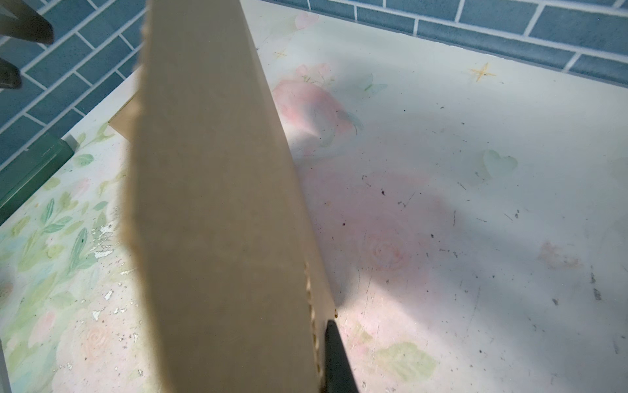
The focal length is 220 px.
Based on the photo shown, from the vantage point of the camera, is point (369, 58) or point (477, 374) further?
point (369, 58)

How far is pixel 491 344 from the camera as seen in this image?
7.65 inches

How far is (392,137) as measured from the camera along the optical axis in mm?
297

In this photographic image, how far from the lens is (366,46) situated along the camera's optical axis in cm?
37.7

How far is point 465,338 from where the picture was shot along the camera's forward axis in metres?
0.200

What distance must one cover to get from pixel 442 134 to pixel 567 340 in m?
0.220

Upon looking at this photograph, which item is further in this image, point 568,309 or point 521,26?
point 521,26

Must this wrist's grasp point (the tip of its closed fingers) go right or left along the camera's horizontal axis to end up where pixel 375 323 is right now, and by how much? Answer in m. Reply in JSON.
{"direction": "right", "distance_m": 0.056}

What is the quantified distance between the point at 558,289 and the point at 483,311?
0.221 feet

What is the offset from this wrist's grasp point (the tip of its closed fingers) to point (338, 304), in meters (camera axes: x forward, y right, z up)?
(0.138, 0.020, -0.046)

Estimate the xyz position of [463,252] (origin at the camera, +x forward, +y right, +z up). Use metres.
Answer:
(0.226, 0.147, -0.045)

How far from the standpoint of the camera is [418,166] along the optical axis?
273mm

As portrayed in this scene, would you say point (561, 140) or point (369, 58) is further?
point (369, 58)

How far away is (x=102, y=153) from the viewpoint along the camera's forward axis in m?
0.425

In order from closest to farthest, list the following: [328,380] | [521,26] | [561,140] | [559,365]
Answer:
[328,380] → [559,365] → [561,140] → [521,26]

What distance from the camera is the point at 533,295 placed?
7.90 inches

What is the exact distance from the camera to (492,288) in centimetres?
21.0

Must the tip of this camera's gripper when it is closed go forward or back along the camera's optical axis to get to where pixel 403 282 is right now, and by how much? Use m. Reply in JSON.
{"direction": "forward", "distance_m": 0.133}

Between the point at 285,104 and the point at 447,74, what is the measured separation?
9.64 inches

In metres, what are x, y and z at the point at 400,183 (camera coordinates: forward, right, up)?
(0.269, 0.099, 0.025)

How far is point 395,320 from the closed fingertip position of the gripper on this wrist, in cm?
15.3

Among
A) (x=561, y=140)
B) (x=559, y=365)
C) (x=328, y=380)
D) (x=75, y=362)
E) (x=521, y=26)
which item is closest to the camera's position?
(x=328, y=380)

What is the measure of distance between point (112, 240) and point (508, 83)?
0.598 m

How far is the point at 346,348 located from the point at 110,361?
28.5 cm

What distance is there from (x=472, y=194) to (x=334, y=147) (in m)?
0.174

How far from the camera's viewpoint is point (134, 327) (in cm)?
27.4

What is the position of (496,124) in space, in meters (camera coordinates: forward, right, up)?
(0.272, 0.217, 0.094)
